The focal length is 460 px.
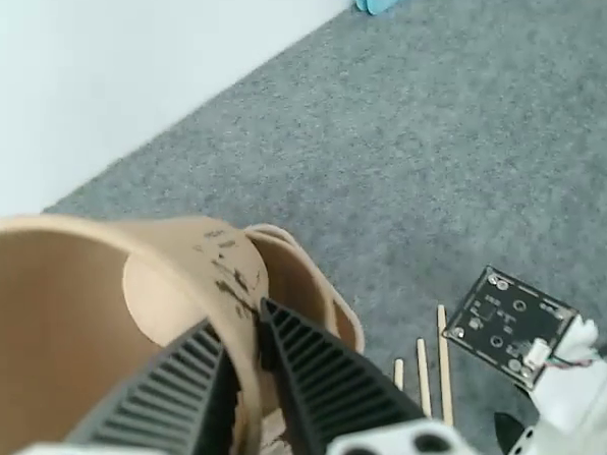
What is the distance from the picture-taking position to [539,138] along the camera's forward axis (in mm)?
371

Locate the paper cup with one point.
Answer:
[57, 322]

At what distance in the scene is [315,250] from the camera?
0.34 metres

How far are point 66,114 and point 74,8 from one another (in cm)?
8.0

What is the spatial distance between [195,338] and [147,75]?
34.0 centimetres

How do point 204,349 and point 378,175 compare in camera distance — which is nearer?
point 204,349

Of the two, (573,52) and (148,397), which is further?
(573,52)

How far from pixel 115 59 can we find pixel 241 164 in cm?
13.5

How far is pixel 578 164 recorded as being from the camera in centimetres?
36.4

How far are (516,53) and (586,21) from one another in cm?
7.7

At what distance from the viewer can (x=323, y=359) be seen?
0.10 metres

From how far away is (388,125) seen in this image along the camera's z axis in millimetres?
375

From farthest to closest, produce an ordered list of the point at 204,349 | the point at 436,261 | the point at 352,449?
the point at 436,261
the point at 204,349
the point at 352,449

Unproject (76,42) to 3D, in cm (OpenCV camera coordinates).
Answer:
(-17.7, -14.5, 36.0)

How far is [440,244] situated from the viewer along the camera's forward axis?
0.34 meters

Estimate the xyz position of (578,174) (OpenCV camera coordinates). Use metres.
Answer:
(0.210, -0.041, 0.362)

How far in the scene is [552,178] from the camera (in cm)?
35.9

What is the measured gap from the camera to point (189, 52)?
1.320 ft
